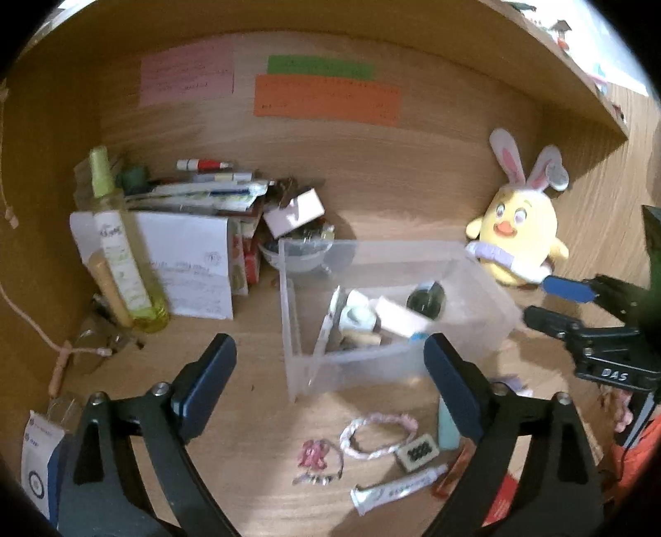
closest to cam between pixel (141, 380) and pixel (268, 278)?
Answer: pixel (141, 380)
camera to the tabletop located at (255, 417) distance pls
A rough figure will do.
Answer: 8 in
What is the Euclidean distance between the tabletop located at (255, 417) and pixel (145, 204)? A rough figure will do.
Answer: 10 in
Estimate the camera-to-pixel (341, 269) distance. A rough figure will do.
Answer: 13 in
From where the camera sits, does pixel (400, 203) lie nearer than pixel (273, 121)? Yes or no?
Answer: no
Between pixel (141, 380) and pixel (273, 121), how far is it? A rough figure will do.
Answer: 14 in
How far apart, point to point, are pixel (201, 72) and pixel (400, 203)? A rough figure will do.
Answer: 15 in
